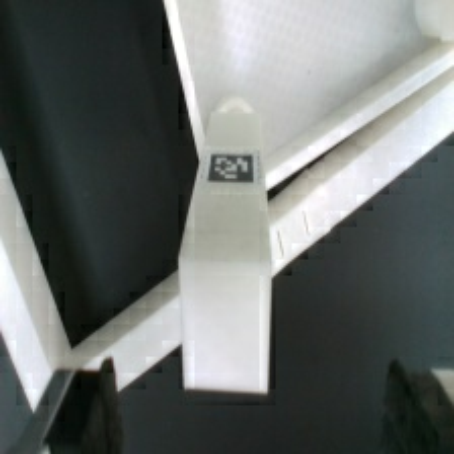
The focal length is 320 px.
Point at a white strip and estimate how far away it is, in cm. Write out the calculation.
Position in the image: (282, 163)
Opposite edges: (350, 103), (365, 125)
Apparent span = √((365 − 350)² + (125 − 103)²) = 27 px
Physical span ≈ 1.8 cm
Depth = focal length × physical span ÷ apparent span = 320 × 1.8 ÷ 27 = 21.3 cm
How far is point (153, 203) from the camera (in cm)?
24.4
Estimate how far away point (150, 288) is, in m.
0.255
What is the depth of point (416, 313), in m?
0.289
